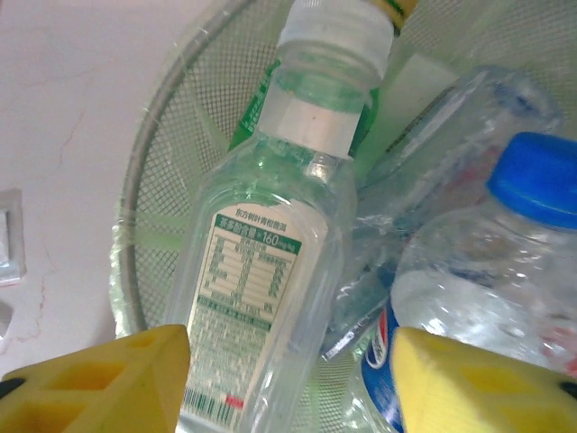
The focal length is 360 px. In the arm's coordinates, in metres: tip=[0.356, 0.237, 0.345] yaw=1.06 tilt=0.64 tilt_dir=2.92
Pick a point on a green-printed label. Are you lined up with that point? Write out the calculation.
Green-printed label: at (262, 262)
Spot straight below the gripper: (347, 284)
Offset right in the image ≈ -0.013 m
Offset up in the image ≈ 0.021 m
Image right, in the arm's axes = (cos(yaw), sin(yaw)) = (cos(1.06), sin(1.06)) = (0.489, 0.872)
Image up, in the arm's axes = (-sin(yaw), cos(yaw)) = (-0.872, 0.489)
Move = offset right · image right + offset up · image up = -0.013 · (0.489, 0.872) + 0.021 · (-0.872, 0.489) = (-0.025, -0.001) m
Target = tip + move = (0.356, 0.237) + (-0.025, -0.001) = (0.331, 0.236) m
Distance to move = √((-0.025)² + (-0.001)²) = 0.025 m
Lined up (within 0.02 m)? 0.025 ≥ 0.02, so no
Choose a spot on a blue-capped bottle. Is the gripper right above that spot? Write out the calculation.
Blue-capped bottle: at (505, 271)
Spot straight below the gripper: (347, 284)
Offset right in the image ≈ 0.063 m
Offset up in the image ≈ 0.019 m
Image right, in the arm's axes = (cos(yaw), sin(yaw)) = (cos(1.06), sin(1.06)) = (0.489, 0.872)
Image up, in the arm's axes = (-sin(yaw), cos(yaw)) = (-0.872, 0.489)
Move = offset right · image right + offset up · image up = 0.063 · (0.489, 0.872) + 0.019 · (-0.872, 0.489) = (0.014, 0.064) m
Target = tip + move = (0.356, 0.237) + (0.014, 0.064) = (0.370, 0.301) m
Distance to move = √(0.014² + 0.064²) = 0.066 m
Lined up (within 0.02 m)? 0.066 ≥ 0.02, so no
